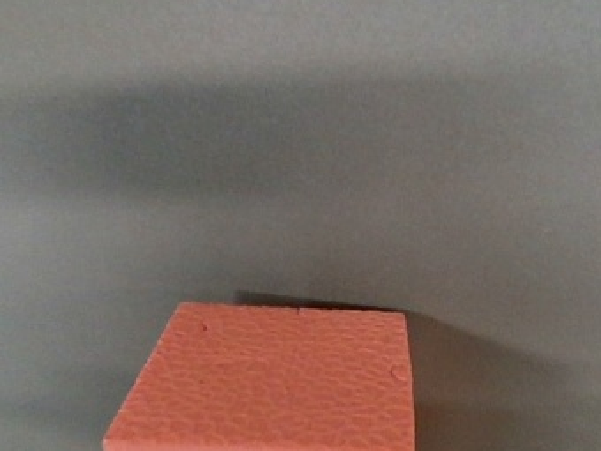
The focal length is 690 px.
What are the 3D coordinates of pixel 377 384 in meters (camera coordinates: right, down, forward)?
(0.016, 0.033, 0.141)

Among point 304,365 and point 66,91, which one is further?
point 66,91

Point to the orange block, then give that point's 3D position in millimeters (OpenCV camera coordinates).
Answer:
[267, 400], at (-7, 35, 137)

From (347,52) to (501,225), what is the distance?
0.053m

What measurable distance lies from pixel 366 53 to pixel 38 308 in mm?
125

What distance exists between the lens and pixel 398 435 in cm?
12.7

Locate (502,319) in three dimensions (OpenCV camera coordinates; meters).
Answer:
(0.050, 0.023, 0.167)

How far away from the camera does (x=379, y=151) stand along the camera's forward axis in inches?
6.38

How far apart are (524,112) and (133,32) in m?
0.096

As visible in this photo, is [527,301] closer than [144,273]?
Yes

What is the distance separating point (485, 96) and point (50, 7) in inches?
4.37

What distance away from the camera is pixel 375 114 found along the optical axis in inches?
6.29

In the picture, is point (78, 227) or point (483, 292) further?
point (78, 227)

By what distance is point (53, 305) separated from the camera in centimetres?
20.5

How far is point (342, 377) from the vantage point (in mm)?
144

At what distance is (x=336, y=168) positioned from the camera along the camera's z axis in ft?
0.545

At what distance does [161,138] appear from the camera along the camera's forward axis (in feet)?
0.584

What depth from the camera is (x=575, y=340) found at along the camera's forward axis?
0.163 m
